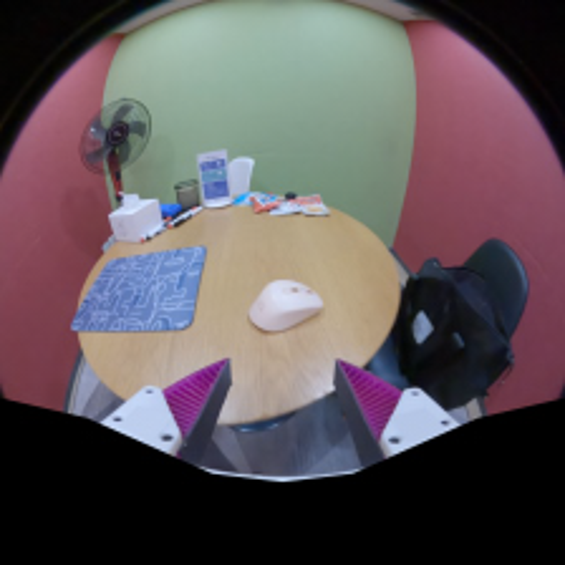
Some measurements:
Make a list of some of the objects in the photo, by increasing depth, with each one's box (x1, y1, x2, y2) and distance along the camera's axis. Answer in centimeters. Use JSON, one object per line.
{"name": "white computer mouse", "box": [250, 280, 323, 330], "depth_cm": 30.9}
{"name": "blue mouse pad", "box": [71, 247, 207, 333], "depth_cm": 38.0}
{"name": "white tissue box", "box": [108, 194, 161, 242], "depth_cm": 49.9}
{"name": "blue white sign", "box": [197, 149, 232, 207], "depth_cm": 63.5}
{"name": "dark mesh pen holder", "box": [174, 179, 199, 209], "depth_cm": 66.6}
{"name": "snack packet", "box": [250, 194, 280, 212], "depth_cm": 67.0}
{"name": "snack packet", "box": [270, 202, 303, 214], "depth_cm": 68.2}
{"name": "snack packet", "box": [232, 192, 260, 207], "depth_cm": 76.6}
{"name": "white plastic container", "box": [227, 156, 255, 197], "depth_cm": 108.2}

